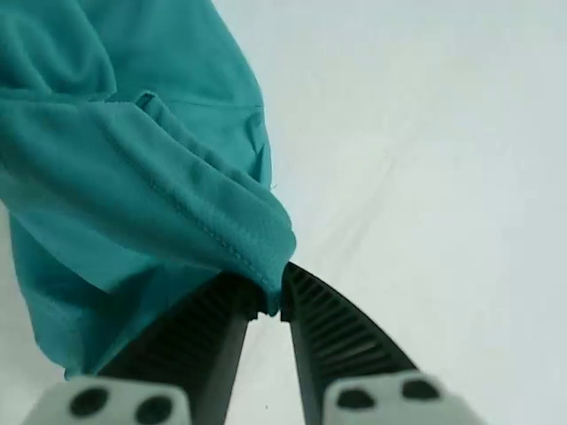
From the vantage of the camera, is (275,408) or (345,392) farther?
(275,408)

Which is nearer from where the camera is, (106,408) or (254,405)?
(106,408)

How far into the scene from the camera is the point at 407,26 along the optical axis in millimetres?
274

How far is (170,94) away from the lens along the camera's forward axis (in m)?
0.20

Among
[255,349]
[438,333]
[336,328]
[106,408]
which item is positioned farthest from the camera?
[438,333]

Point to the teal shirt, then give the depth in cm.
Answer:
[114, 176], 13.7 cm

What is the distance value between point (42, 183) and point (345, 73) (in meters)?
0.19

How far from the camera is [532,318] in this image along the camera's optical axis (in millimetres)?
317

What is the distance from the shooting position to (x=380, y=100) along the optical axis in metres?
0.27

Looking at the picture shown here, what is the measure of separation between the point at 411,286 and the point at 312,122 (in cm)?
13.2

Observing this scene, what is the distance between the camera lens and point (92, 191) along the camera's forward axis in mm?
136

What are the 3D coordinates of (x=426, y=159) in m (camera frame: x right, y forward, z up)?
(0.095, 0.281, 0.037)

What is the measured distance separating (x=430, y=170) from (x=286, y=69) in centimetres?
12.2

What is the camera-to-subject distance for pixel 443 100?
0.936 ft

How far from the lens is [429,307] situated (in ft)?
0.93

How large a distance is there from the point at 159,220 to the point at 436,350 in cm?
23.3

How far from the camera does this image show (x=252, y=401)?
0.791 ft

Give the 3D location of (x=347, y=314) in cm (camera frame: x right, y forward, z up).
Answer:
(1.5, 10.4, -2.7)
